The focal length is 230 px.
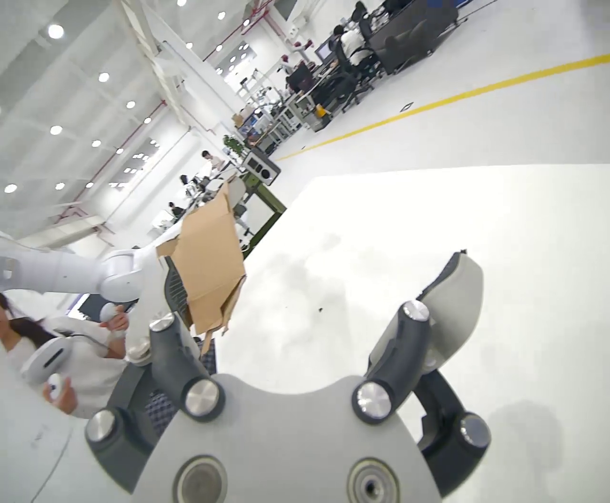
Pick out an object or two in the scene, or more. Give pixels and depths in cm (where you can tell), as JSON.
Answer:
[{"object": "carton", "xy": [209, 257]}, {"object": "table", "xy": [429, 215], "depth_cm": 34.4}]

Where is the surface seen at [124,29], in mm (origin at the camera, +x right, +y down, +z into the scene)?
(-3106, -3776, 3619)

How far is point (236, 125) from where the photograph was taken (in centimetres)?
481.2

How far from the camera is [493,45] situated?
1.75m

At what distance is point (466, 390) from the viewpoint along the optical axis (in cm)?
18.8

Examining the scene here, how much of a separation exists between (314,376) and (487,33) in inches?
130.26

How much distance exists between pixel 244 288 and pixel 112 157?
22.427 ft

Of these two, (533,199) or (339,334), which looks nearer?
(533,199)

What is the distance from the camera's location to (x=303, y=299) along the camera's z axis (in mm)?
450

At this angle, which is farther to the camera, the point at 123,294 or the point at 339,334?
the point at 123,294

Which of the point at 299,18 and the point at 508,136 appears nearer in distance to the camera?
the point at 508,136

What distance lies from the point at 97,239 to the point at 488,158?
6.80 metres

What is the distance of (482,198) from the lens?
29.1 cm

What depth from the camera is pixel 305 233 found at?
2.046 ft

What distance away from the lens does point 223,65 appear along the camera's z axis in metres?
5.60

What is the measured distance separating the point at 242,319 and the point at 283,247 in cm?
22.8

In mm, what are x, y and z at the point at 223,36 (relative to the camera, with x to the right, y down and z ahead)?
(-1948, -5324, 5574)

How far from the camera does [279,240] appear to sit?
28.42 inches
